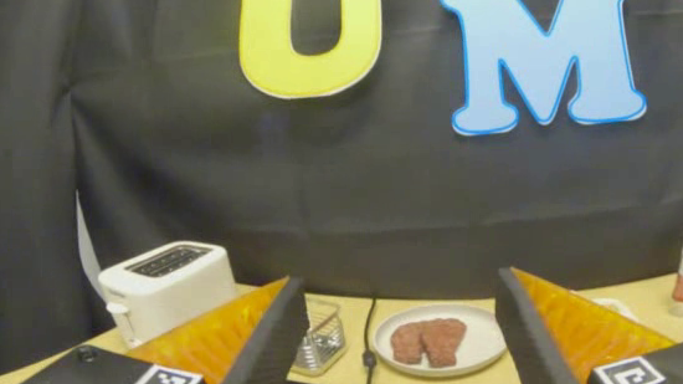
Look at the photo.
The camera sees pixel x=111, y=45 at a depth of 32.5 inches.
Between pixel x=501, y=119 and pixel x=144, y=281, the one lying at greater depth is pixel x=501, y=119.
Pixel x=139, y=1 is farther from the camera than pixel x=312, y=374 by 10.8 inches.
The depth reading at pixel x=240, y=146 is 31.2 inches.
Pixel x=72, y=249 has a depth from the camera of 33.3 inches.
